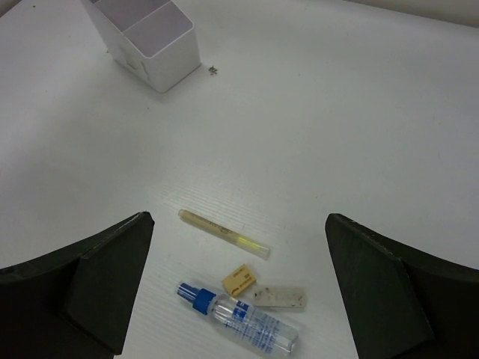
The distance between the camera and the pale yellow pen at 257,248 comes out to 33.8 centimetres.
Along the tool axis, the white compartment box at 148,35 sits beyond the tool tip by 36.0 centimetres.
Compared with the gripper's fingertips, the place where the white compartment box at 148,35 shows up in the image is higher.
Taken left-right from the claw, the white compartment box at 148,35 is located 13.3 centimetres to the left.
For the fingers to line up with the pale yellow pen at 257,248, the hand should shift 2.3 centimetres to the right.
